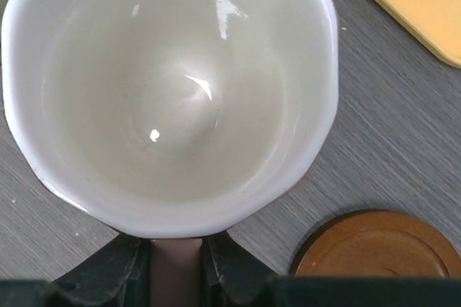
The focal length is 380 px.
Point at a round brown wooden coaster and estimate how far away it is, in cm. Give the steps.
Location: (384, 244)
Endpoints: (304, 244), (450, 244)
Size in the image = 450 − 304 = 146 px
Real size ≈ 8.8 cm
Distance from the camera = focal length × real size ÷ size in the image = 380 × 8.8 ÷ 146 = 22.9 cm
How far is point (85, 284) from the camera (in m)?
0.08
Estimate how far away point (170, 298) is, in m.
0.10
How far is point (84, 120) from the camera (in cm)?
10.6
